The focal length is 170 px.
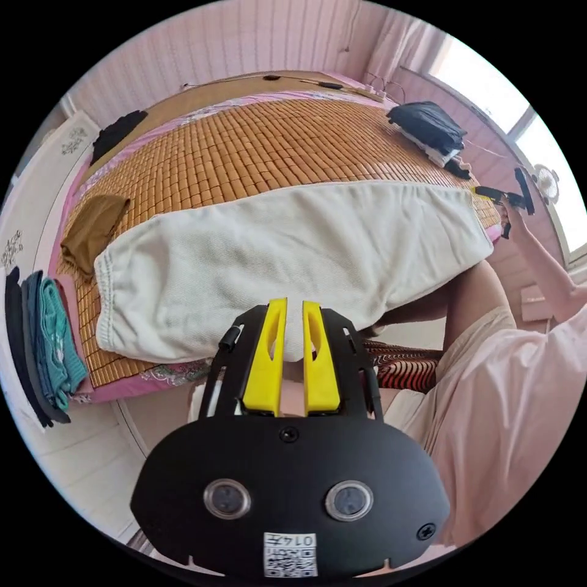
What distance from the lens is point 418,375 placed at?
0.29 meters

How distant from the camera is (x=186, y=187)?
1.058ft

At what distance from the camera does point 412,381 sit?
0.29m

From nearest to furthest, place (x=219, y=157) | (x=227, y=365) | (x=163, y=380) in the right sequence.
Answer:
1. (x=227, y=365)
2. (x=163, y=380)
3. (x=219, y=157)

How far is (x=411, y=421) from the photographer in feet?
0.70

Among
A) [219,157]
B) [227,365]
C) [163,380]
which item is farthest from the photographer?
[219,157]

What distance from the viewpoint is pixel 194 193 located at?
318 millimetres

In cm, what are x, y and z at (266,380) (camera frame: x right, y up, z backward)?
(-1.2, -3.4, -6.8)

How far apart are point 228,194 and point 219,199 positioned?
0.91 inches

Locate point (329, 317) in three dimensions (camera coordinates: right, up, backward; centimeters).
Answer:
(2.1, -1.1, -10.3)

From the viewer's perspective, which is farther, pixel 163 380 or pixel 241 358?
pixel 163 380

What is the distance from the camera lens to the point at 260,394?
2.47 inches

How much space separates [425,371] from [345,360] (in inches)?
14.17

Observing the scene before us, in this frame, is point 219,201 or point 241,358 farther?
point 219,201

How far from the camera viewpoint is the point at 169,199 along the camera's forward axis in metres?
0.31

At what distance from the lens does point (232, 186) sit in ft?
1.08

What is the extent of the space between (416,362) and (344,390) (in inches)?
14.48

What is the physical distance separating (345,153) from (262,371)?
1.874ft

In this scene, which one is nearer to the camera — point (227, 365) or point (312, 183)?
point (227, 365)

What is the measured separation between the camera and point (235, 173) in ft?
1.11

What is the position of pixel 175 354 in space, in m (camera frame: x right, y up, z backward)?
(-0.201, -0.094, -0.240)

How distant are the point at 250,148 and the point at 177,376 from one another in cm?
59.6

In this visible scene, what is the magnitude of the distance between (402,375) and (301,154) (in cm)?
59.4
